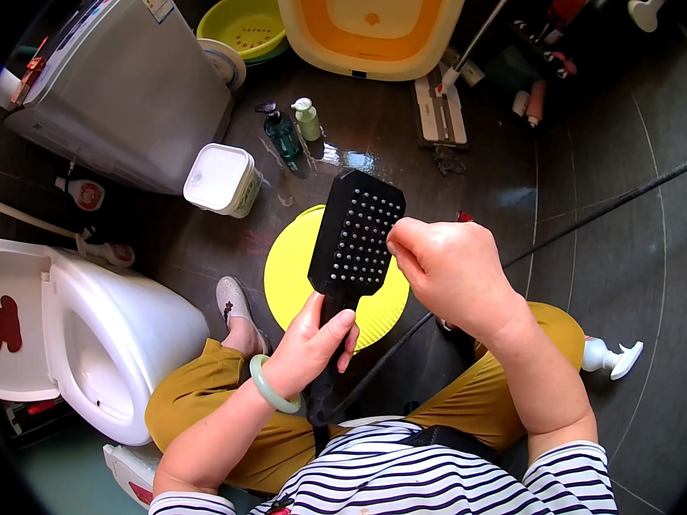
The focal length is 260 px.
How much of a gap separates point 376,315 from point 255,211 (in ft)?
1.599

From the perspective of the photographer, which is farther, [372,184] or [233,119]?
[233,119]

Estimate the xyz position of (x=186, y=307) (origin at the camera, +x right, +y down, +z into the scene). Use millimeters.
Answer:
(-451, 143, 651)

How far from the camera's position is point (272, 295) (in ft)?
1.501

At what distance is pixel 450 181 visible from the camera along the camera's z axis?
715 mm

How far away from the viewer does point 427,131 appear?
0.704 m

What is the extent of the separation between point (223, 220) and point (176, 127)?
31.6 centimetres

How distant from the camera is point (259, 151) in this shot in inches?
30.11

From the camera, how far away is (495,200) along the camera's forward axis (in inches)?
28.64

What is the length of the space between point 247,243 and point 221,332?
0.926 feet

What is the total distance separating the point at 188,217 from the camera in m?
0.729

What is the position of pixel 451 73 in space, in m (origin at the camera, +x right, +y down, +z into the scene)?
(0.315, -0.553, 0.600)

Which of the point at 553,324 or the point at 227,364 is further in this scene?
the point at 227,364

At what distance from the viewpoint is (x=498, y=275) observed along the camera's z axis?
0.189 m

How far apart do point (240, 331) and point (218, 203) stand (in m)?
0.317

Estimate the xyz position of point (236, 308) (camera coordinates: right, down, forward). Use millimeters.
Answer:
(-284, 135, 652)

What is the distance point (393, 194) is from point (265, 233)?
547 millimetres

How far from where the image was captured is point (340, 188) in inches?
8.85

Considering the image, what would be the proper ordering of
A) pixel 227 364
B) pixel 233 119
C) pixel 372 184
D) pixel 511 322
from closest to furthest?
pixel 511 322 < pixel 372 184 < pixel 227 364 < pixel 233 119

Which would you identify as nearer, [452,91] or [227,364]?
[227,364]

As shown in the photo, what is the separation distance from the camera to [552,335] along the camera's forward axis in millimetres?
242

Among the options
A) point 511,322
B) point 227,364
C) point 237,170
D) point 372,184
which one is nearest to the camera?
point 511,322

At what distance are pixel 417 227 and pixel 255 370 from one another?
0.207 metres
